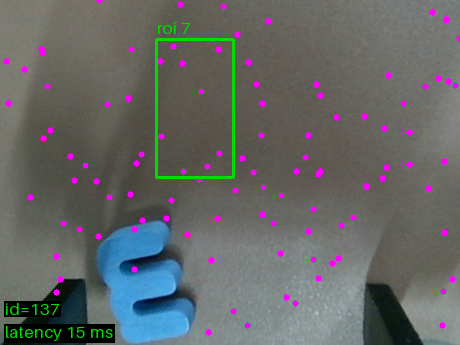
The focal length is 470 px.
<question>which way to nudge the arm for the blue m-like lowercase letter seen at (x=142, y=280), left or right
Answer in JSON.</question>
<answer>{"value": "left"}</answer>
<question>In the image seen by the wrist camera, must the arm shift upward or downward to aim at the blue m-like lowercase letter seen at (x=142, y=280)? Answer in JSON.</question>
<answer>{"value": "up"}</answer>
